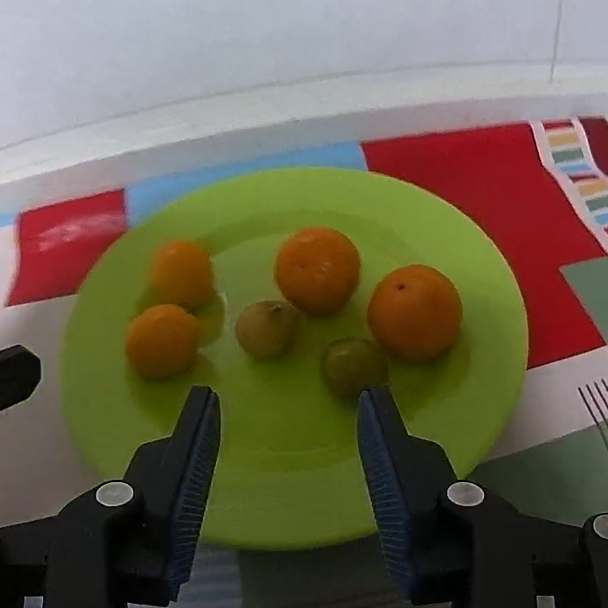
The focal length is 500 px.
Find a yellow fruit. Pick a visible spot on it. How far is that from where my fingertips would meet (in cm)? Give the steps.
Where the fingertips would meet: pixel (292, 402), depth ≈ 12.9 cm
Yellow fruit: pixel (161, 342), depth ≈ 20.6 cm
Ahead = object depth - fingertip depth = 20.6 - 12.9 = 7.7 cm
Right of the fingertips ≈ -5.5 cm
Down from the fingertips ≈ -0.4 cm
Distance = √(ahead² + right² + down²) = √(7.7² + (-5.5)² + (-0.4)²) = 9.5 cm
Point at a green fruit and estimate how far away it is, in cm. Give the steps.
Pixel: (355, 364)
Edges: (325, 380), (380, 350)
Apparent span = √((380 - 325)² + (380 - 350)²) = 63 px
Actual span ≈ 2.4 cm
Distance from the camera = focal length × actual span / apparent span = 500 × 2.4 / 63 = 19.0 cm
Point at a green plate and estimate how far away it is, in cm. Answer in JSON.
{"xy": [287, 481], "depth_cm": 17.2}
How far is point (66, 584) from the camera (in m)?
0.05
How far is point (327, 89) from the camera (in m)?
0.30
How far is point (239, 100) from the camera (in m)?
0.30
